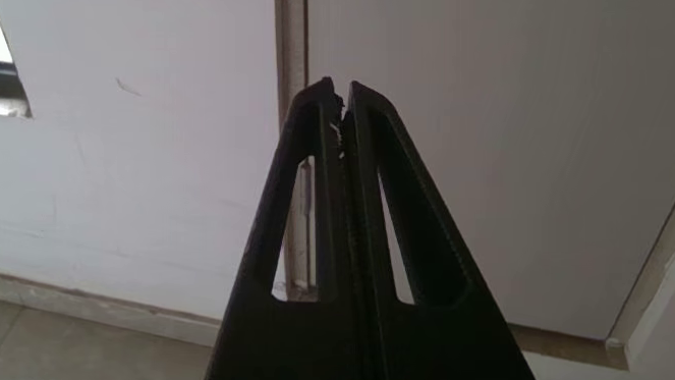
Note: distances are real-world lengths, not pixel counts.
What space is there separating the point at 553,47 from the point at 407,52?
16.8cm

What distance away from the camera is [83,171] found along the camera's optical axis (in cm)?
105.2

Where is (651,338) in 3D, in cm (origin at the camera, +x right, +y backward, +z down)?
(47.0, -105.9, 22.1)

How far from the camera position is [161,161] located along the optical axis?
0.999m

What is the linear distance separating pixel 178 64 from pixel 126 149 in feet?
0.672

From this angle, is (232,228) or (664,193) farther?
(232,228)

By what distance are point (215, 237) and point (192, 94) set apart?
297 millimetres

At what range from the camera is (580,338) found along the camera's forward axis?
3.757 ft

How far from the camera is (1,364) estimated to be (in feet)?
4.213

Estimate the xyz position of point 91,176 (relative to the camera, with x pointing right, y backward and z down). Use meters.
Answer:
(-0.403, -1.057, -0.023)

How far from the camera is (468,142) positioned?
90.0 cm

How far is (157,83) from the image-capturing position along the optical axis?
0.889 meters

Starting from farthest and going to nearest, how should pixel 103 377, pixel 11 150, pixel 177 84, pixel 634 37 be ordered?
pixel 103 377 → pixel 11 150 → pixel 177 84 → pixel 634 37

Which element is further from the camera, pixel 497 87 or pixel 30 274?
pixel 30 274

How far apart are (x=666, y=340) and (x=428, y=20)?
0.632m

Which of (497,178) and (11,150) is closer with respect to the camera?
(497,178)

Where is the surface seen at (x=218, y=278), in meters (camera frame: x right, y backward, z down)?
(-0.212, -1.178, 0.154)

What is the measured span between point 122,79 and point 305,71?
26.3 centimetres

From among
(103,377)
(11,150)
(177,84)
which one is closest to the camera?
(177,84)

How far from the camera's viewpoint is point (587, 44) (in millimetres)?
768

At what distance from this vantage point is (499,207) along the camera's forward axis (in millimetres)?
972

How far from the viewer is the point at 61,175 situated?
3.519ft

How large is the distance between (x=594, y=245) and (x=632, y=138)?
20.2 centimetres
